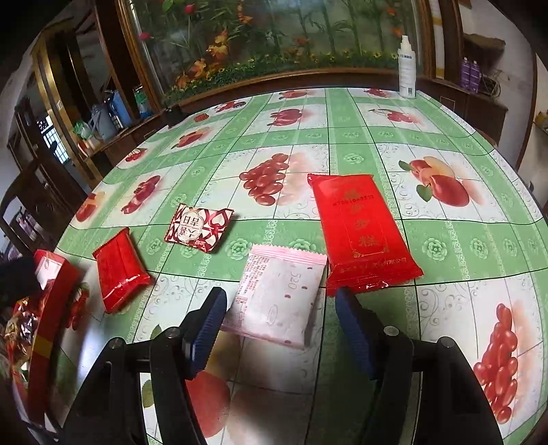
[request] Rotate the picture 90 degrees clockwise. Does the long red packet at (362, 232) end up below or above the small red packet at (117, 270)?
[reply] below
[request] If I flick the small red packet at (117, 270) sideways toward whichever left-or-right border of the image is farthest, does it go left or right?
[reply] right
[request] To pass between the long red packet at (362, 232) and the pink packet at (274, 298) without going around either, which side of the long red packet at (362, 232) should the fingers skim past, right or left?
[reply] left
